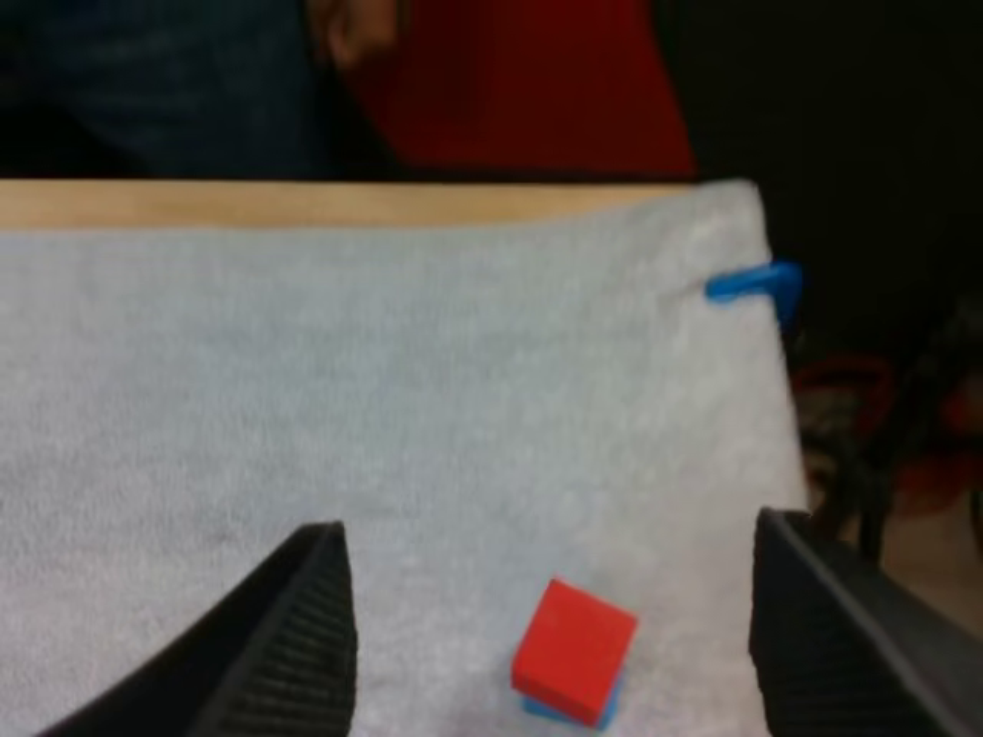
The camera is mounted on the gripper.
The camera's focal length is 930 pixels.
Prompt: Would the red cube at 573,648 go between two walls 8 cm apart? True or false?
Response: True

